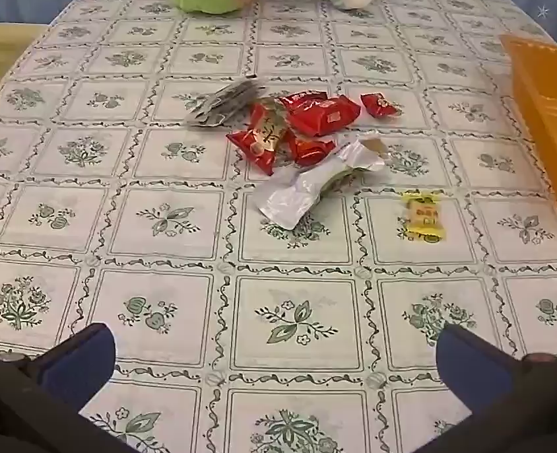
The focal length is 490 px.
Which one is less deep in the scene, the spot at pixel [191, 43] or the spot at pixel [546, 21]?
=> The spot at pixel [191, 43].
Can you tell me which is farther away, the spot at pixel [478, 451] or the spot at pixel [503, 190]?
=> The spot at pixel [503, 190].
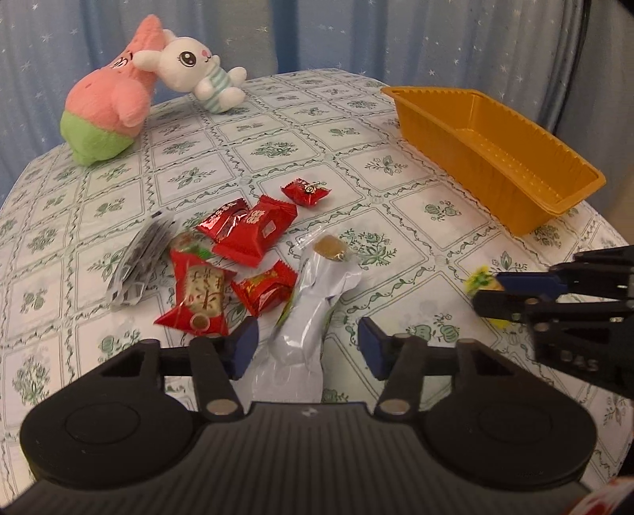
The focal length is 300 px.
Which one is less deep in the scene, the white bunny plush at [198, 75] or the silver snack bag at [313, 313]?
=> The silver snack bag.
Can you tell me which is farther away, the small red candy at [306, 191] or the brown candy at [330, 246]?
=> The small red candy.
